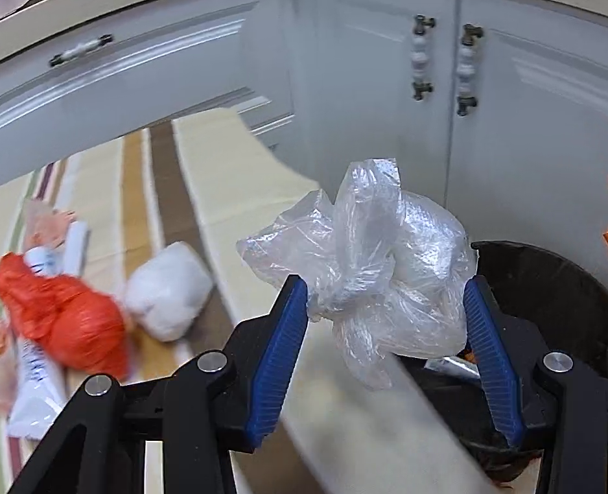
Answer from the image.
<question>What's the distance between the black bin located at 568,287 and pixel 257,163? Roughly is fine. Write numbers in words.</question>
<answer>Three hundred seventy-four millimetres</answer>
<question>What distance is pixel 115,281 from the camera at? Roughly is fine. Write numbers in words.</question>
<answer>Two hundred forty-nine millimetres</answer>
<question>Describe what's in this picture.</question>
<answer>A gripper with blue-padded fingers is around a crumpled clear plastic bag in a kitchen, with a striped table covering, other bundled bags and a dark round bin nearby.</answer>
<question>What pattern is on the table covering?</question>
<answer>Stripes, including brown and tan on cream</answer>
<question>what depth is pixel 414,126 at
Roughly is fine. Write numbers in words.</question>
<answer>Five hundred sixty-three millimetres</answer>
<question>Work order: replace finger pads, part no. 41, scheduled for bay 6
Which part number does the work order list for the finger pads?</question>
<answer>Part no. 41</answer>
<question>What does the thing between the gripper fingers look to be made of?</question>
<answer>It looks like thin, translucent plastic film.</answer>
